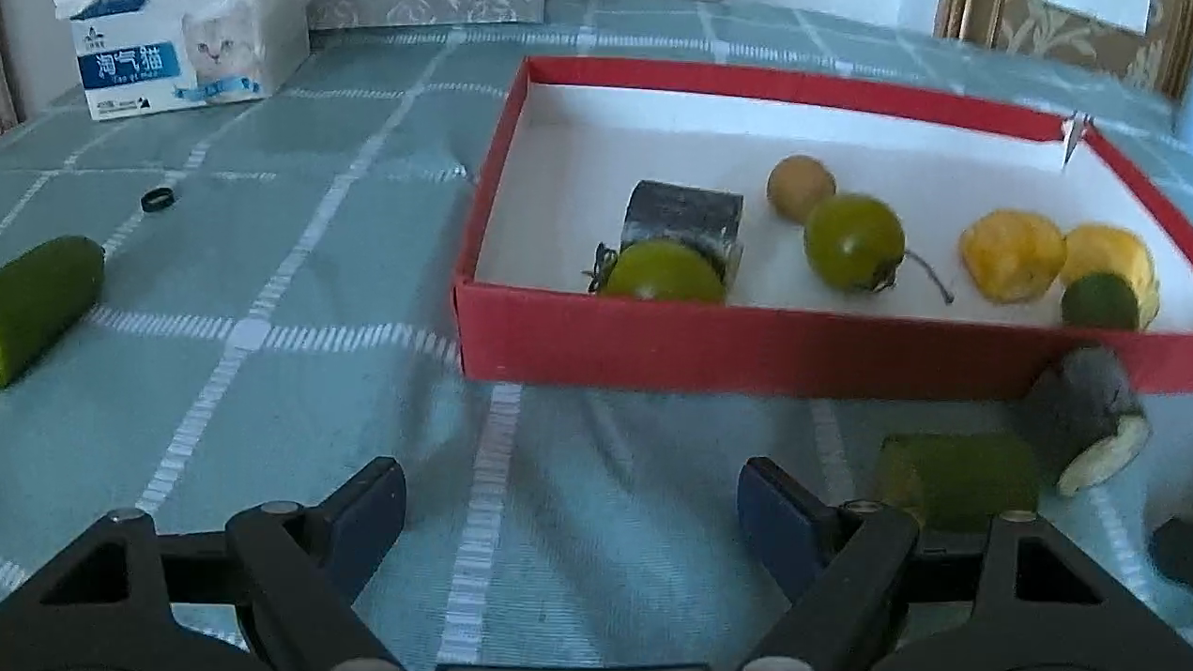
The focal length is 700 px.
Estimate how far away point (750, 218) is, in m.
0.273
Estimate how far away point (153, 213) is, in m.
0.271
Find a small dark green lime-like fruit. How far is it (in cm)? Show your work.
Position in the image: (650, 267)
Opposite edges: (610, 267), (715, 272)
Apparent size = √((715 − 610)² + (272 − 267)²) = 105 px
Physical size ≈ 3.0 cm
Depth = focal length × physical size ÷ apparent size = 700 × 3.0 ÷ 105 = 20.0 cm
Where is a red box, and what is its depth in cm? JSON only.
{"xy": [541, 335], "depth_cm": 18.5}
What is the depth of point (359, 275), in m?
0.239
